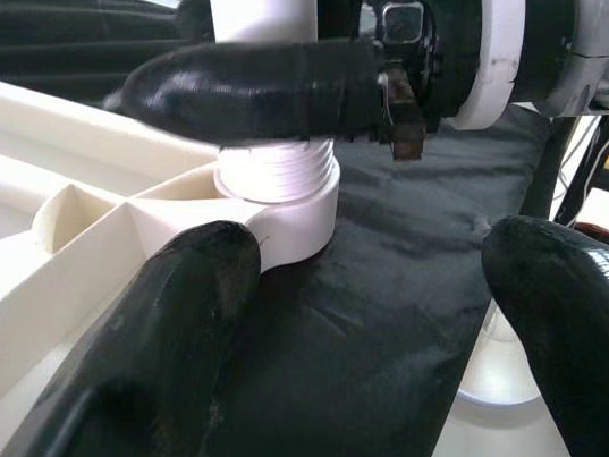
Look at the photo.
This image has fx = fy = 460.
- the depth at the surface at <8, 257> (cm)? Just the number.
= 18.3
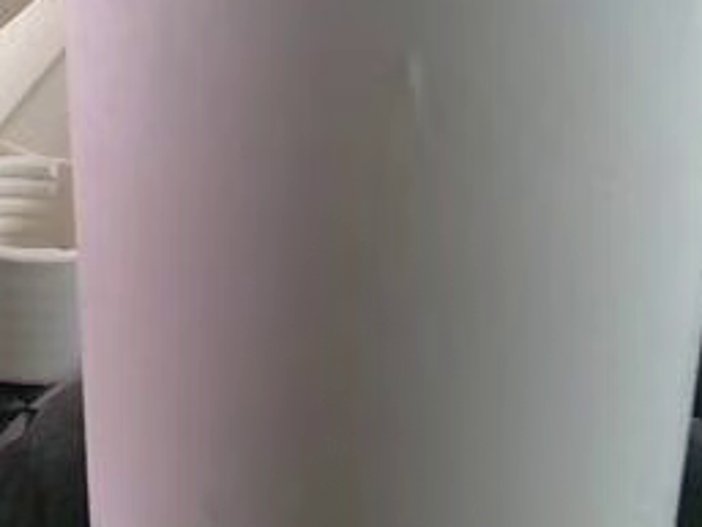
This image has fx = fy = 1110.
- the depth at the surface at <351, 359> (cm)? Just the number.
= 5.5
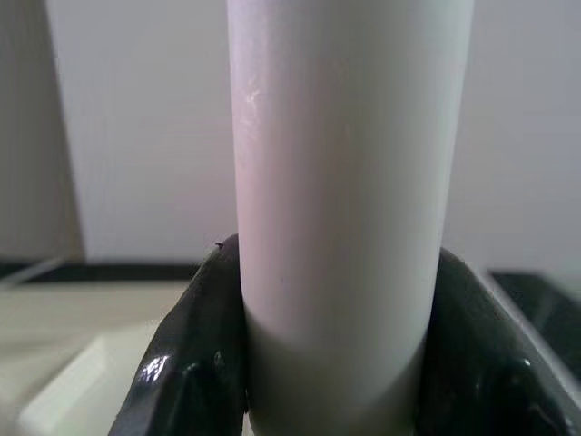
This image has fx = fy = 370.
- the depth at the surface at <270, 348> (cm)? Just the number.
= 6.3
